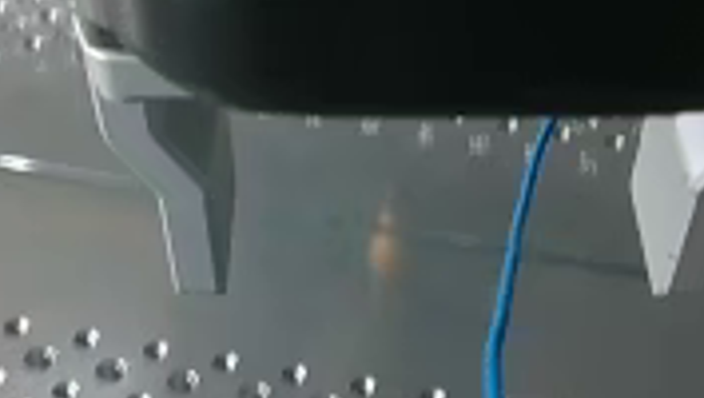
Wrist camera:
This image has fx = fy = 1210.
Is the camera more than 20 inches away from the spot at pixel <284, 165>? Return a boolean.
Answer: false
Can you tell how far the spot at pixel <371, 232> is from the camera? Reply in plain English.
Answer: The picture puts the spot at pixel <371, 232> at a depth of 15.4 inches.
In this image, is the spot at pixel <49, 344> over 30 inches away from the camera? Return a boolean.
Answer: false
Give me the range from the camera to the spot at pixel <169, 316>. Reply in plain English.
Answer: Relative to the camera, the spot at pixel <169, 316> sits at a depth of 13.9 inches.
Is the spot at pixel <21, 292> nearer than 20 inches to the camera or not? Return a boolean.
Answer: true
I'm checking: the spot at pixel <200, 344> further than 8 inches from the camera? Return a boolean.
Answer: true
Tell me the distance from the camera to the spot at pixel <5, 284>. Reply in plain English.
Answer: In camera coordinates, the spot at pixel <5, 284> has a depth of 14.0 inches.
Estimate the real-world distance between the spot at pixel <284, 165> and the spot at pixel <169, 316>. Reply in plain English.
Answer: The estimated distance from the spot at pixel <169, 316> to the spot at pixel <284, 165> is 3.2 inches.
